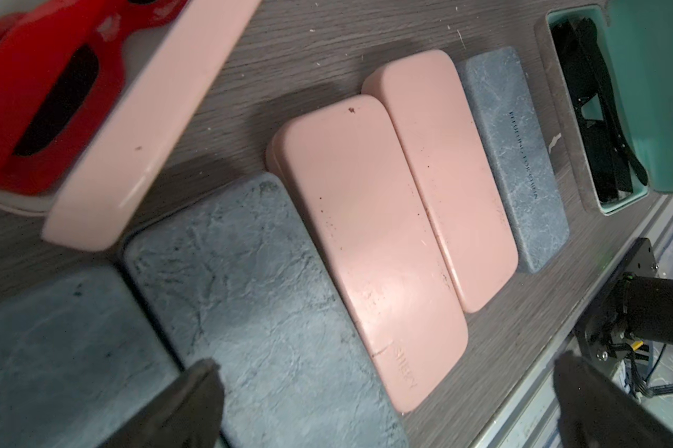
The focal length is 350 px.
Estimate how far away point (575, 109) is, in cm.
28.3
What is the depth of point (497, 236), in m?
0.25
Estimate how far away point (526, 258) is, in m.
0.26
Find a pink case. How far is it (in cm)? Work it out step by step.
Pixel: (334, 153)
Edges: (312, 112), (449, 370)
Apparent size = sqrt((449 - 312)**2 + (370 - 112)**2) = 292 px
Physical size ~ 15.9 cm
Distance from the camera = focal length * physical size / apparent size = 350 * 15.9 / 292 = 19.1 cm
